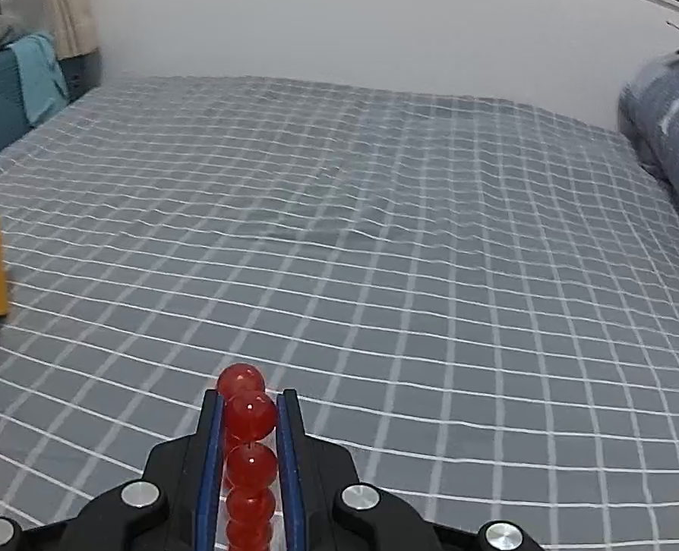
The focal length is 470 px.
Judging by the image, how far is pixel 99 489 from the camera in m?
0.28

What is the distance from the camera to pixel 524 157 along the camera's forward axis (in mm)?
863

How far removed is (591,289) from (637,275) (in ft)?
0.39

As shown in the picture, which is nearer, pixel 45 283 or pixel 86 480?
pixel 86 480

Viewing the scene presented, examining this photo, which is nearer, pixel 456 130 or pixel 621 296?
pixel 621 296

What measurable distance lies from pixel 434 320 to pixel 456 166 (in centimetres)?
43.8

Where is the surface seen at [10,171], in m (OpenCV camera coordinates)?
(-0.654, -0.222, 0.758)

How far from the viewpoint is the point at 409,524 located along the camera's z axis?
0.07 meters

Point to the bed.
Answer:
(393, 266)

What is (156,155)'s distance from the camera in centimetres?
82.3

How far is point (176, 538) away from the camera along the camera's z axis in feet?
0.21

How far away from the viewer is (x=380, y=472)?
1.076 feet

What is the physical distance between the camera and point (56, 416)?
327mm

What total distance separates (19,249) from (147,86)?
712mm

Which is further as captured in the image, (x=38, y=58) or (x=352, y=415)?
(x=38, y=58)

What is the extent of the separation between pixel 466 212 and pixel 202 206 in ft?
1.34

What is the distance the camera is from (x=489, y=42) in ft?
3.19

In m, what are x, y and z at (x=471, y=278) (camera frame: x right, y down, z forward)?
(0.165, 0.003, 0.567)

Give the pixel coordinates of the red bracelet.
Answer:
(248, 473)
